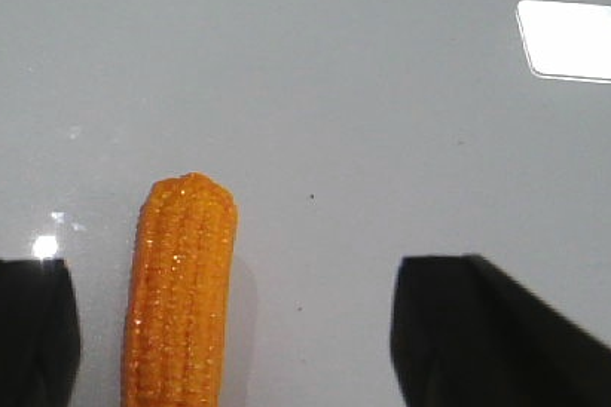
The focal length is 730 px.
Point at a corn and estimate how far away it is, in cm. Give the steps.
Position in the image: (173, 345)
Edges: (125, 326), (223, 336)
Apparent span = √((223 - 125)² + (336 - 326)²) = 99 px
Actual span ≈ 4.0 cm
Depth = focal length × actual span / apparent span = 730 × 4.0 / 99 = 29.5 cm
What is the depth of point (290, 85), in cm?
43.5
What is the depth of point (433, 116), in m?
0.421
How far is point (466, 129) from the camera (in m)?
0.416
